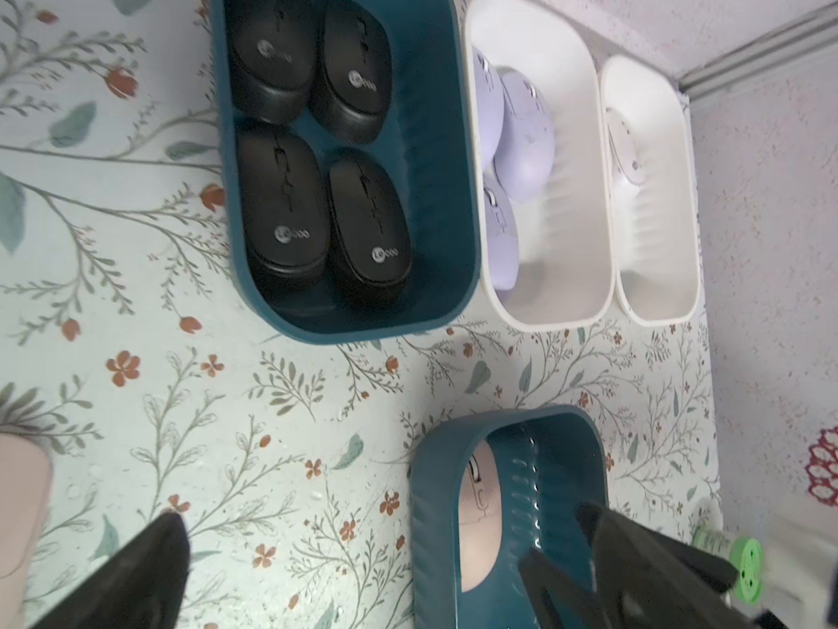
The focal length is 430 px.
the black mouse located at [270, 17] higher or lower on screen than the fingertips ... higher
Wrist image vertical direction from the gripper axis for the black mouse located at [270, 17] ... up
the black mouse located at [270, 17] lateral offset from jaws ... 7.8 centimetres left
